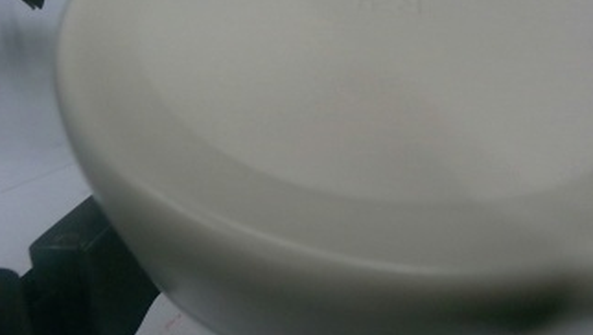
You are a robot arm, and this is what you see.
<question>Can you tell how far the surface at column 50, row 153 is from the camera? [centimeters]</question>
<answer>24.0 centimeters.</answer>
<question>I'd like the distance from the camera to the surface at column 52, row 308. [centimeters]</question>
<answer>6.6 centimeters.</answer>
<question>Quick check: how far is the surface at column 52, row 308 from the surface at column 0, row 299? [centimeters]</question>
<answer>0.9 centimeters.</answer>
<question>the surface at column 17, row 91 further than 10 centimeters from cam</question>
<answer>Yes.</answer>
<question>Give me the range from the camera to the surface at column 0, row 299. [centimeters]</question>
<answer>5.9 centimeters.</answer>
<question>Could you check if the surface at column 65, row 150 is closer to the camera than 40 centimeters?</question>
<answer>Yes.</answer>
